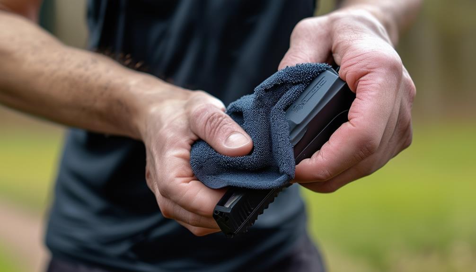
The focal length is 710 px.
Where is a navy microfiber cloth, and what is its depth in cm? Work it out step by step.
Position in the image: (261, 132)
Endpoints: (217, 188), (310, 63)
Apparent size = √((310 − 217)² + (188 − 63)²) = 156 px
Physical size ≈ 10.7 cm
Distance from the camera = focal length × physical size ÷ apparent size = 710 × 10.7 ÷ 156 = 48.7 cm
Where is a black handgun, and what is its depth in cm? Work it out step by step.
Position in the image: (304, 142)
Endpoints: (223, 232), (343, 81)
Apparent size = √((343 − 223)² + (232 − 81)²) = 193 px
Physical size ≈ 13.4 cm
Distance from the camera = focal length × physical size ÷ apparent size = 710 × 13.4 ÷ 193 = 49.3 cm
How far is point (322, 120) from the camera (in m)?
0.499
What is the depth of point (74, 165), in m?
0.692
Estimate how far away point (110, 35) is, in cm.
67.0
